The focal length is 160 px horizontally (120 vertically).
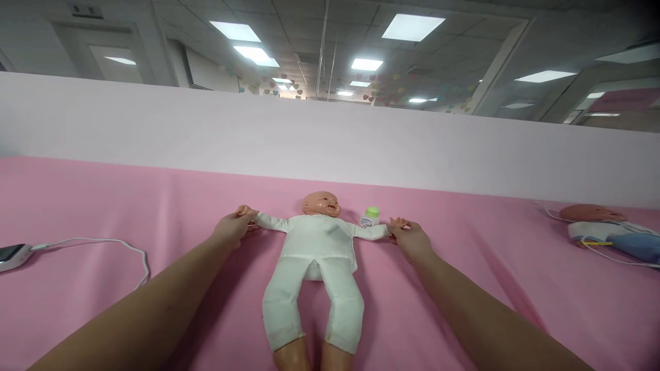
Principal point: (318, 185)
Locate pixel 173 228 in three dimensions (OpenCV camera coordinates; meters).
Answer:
(-0.410, 0.161, 0.465)

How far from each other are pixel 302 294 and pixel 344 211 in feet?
1.153

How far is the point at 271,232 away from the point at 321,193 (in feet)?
0.685

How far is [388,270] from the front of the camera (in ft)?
1.227

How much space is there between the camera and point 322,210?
1.537 feet

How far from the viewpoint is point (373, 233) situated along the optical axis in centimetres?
45.3

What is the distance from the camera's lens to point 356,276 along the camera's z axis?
359 mm

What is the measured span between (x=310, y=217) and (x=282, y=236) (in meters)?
0.108

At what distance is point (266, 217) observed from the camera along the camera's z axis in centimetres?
46.4

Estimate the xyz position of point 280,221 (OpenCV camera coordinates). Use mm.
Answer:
(-112, 140, 476)

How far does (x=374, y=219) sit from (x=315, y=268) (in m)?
0.259

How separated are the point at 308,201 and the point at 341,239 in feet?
0.554

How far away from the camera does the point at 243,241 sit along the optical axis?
17.37 inches

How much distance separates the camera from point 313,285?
33.3 cm

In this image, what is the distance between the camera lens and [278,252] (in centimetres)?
40.7

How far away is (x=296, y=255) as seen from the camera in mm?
338

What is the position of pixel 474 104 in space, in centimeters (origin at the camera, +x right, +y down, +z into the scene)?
(180.4, -123.8, 190.9)

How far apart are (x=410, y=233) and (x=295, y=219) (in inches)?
11.71
